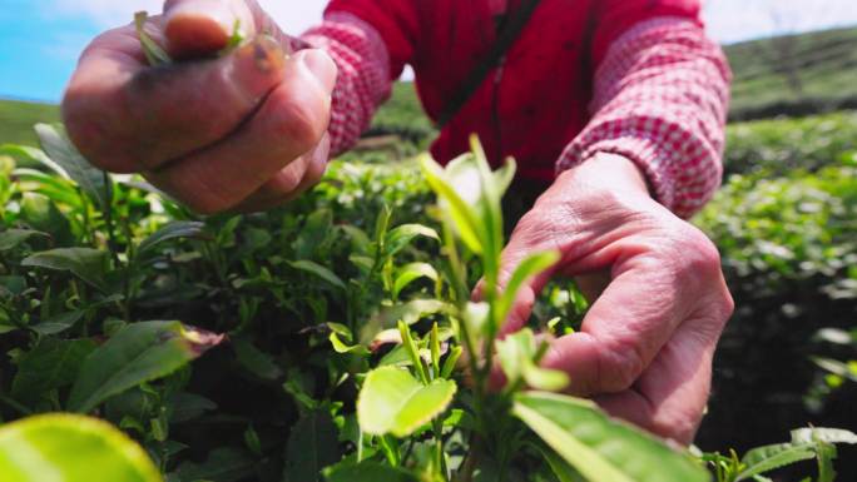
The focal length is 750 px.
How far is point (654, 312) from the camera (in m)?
0.375
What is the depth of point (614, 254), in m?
0.415
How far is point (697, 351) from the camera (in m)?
0.392
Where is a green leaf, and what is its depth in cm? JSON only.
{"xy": [137, 359], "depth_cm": 29.5}
